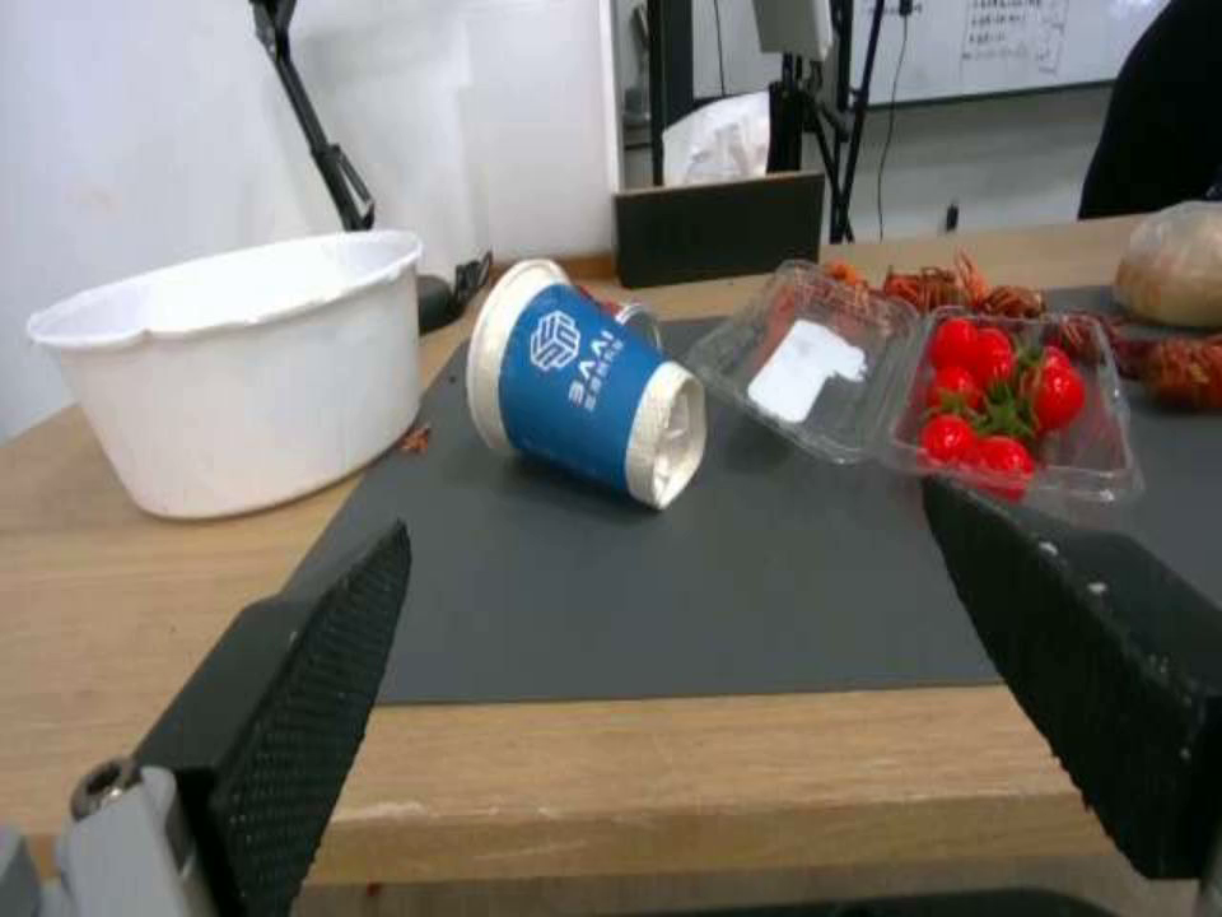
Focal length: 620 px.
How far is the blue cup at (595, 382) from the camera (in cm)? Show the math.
Actual size: about 13.3 cm
Edge pixels: (473, 338), (707, 423)
Size in the image = sqrt((707 - 473)^2 + (423 - 338)^2) = 249 px
Distance = focal length * actual size / size in the image = 620 * 13.3 / 249 = 33.1 cm
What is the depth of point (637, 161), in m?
1.793
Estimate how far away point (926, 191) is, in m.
2.675
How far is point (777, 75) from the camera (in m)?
2.470
